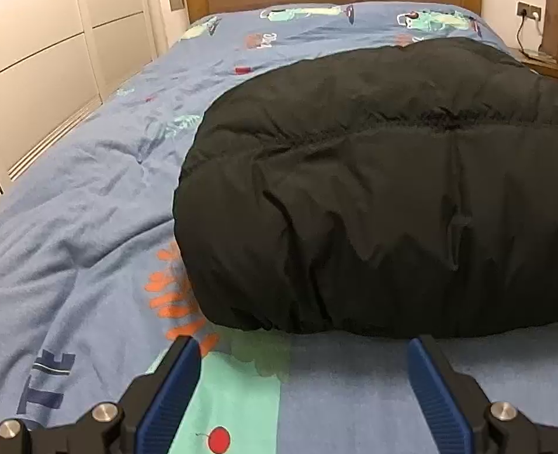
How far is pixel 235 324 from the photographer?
283 millimetres

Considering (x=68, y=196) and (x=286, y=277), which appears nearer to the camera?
(x=286, y=277)

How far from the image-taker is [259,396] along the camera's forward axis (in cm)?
26.4

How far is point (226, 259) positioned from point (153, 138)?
0.442 meters

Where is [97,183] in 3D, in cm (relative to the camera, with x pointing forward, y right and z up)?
(50.6, -28.2, 7.0)

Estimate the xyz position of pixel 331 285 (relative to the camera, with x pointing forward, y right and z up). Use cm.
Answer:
(24.2, 3.6, -4.0)

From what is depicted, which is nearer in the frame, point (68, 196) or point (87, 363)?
point (87, 363)

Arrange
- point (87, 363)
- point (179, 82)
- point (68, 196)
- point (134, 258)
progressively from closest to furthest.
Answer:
point (87, 363) → point (134, 258) → point (68, 196) → point (179, 82)

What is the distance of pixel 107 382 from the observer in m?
0.287

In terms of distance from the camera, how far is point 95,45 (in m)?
1.290

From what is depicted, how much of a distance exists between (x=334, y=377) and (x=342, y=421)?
3.8 cm

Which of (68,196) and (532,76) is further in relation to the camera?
(68,196)

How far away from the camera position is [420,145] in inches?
9.80

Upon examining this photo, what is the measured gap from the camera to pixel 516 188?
0.712 ft

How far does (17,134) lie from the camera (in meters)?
0.930

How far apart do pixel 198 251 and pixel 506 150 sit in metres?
0.251

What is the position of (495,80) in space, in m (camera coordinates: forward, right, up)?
(0.262, 0.191, 0.135)

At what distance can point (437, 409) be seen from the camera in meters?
0.079

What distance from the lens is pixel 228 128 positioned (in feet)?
1.092

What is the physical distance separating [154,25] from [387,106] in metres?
2.038

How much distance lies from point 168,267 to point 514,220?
1.078 ft

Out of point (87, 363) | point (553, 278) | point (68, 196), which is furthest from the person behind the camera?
point (68, 196)

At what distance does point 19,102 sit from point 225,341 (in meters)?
1.146
